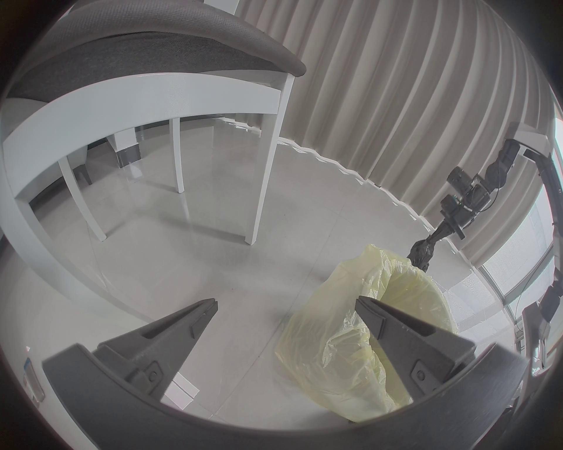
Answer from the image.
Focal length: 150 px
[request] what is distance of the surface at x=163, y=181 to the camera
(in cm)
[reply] About 55.6 centimetres.
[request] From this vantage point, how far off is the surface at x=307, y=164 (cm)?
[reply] About 107.0 centimetres.
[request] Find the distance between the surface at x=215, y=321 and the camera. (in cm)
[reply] About 29.2 centimetres.
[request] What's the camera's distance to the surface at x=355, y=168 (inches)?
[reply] About 47.1 inches.
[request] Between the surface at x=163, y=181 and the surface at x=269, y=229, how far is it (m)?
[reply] About 0.529 metres.
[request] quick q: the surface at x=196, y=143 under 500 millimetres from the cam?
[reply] No.
